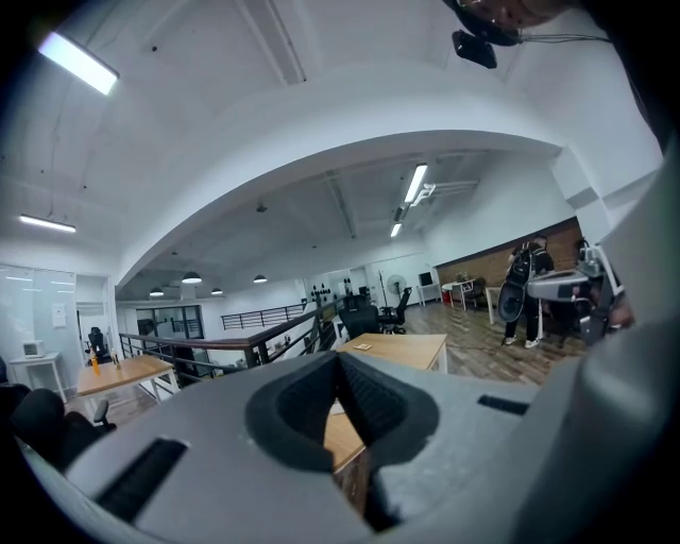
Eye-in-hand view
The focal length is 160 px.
How far away does the wooden table at (402,349) sit from the point where this was shot (m)?
Answer: 1.0 m
How far away does the dark railing at (250,342) sit from the point where this was shot (m)?
Answer: 1.0 m
How far away does the spot at (455,344) sit from the point where this was shot (m)?
Answer: 2.1 m
How far away does the spot at (463,272) sit from the point where this was shot (m)?
Answer: 4.0 m
How far away does the spot at (333,201) sit from the point where this was shot (m)?
Answer: 3.7 m
How far away does the spot at (353,228) sit from the point where this was shot (m)?
Answer: 5.1 m
